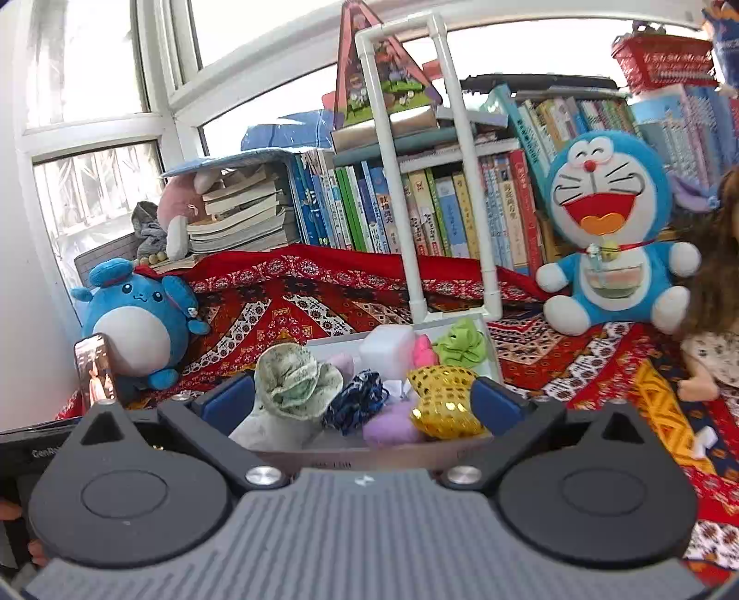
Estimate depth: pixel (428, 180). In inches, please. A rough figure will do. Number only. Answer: 19
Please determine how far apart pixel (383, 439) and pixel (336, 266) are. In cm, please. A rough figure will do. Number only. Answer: 31
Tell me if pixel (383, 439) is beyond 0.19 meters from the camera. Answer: Yes.
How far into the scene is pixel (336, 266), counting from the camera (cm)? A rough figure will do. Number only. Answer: 51
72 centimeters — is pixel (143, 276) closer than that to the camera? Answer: Yes.
